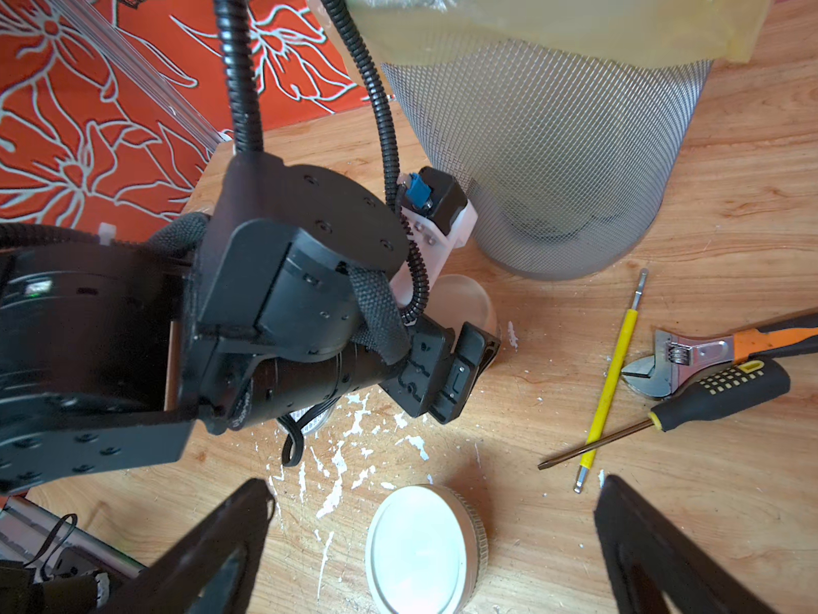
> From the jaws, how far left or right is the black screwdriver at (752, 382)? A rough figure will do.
Probably 24 centimeters to the right.
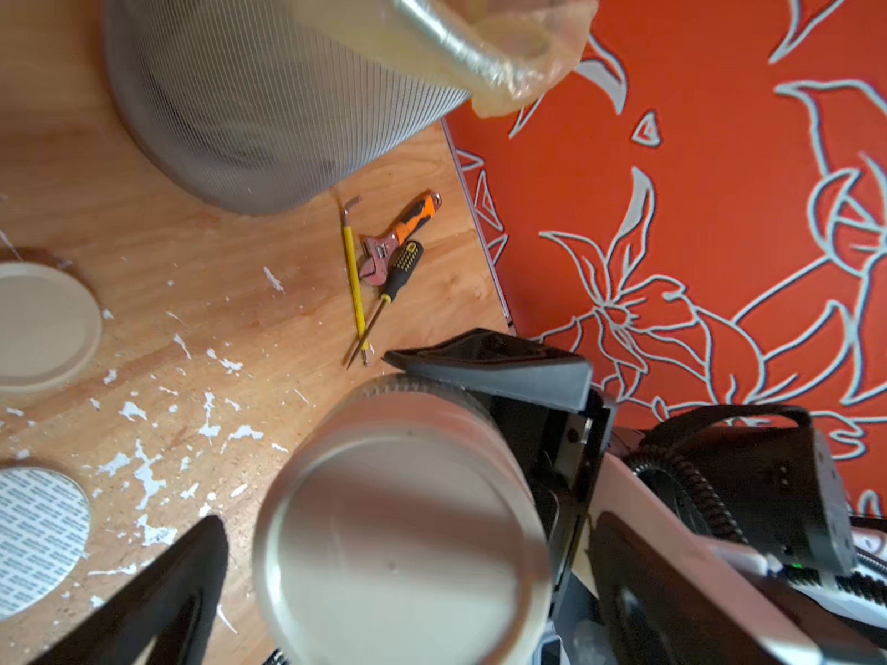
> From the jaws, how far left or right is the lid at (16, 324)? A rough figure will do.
Probably 26 centimeters to the left.
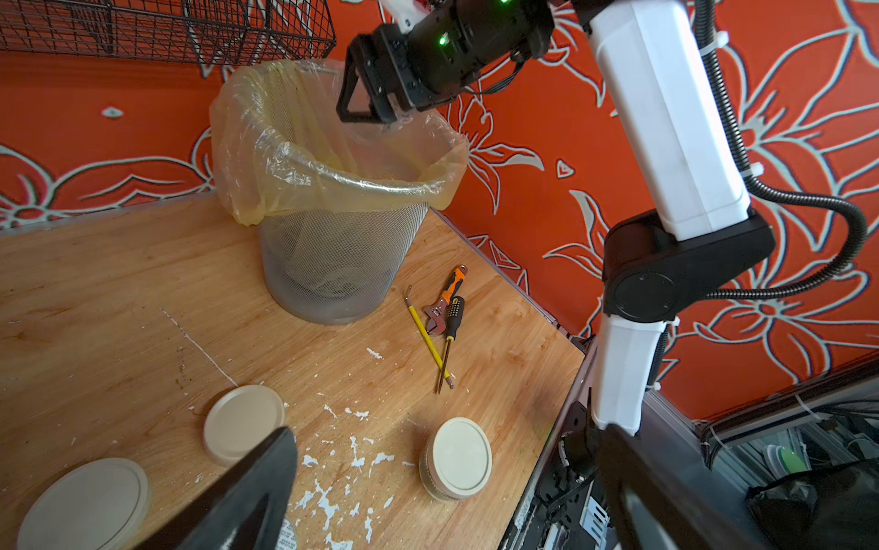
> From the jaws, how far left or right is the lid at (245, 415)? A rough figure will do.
Probably 24 centimeters to the left.
